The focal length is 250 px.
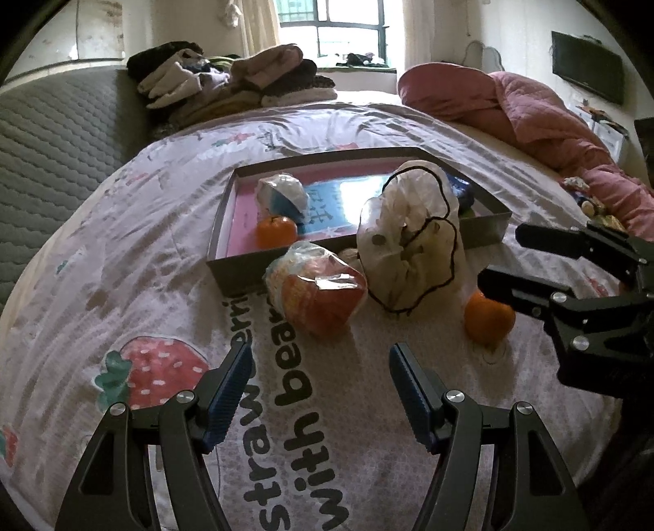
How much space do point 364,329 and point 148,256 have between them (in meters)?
0.25

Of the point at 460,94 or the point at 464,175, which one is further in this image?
the point at 460,94

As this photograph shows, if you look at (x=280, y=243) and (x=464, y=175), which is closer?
(x=280, y=243)

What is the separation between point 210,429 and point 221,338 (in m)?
0.11

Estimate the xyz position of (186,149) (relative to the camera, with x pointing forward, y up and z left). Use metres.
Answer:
(0.545, 0.355, 0.370)

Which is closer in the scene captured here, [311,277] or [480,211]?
[311,277]

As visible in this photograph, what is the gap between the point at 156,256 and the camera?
24.2 cm

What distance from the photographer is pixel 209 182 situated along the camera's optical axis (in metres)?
0.36

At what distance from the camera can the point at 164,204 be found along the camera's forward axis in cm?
33.5

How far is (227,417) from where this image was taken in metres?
0.08

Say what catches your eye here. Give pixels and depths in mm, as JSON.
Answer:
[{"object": "grey tray", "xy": [229, 278], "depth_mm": 194}, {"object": "wrapped red-orange packet", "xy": [316, 296], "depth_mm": 135}, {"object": "bed", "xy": [122, 261], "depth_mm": 240}, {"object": "white drawstring bag", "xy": [408, 241], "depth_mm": 174}]

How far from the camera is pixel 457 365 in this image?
14.4 cm

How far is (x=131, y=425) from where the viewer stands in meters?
0.06

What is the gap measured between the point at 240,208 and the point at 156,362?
0.21 metres

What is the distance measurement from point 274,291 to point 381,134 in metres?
0.52

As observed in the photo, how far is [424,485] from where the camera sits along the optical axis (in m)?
0.09

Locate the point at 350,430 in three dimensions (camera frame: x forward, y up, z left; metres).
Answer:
(0.124, -0.085, -0.016)

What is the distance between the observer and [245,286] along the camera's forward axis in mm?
202
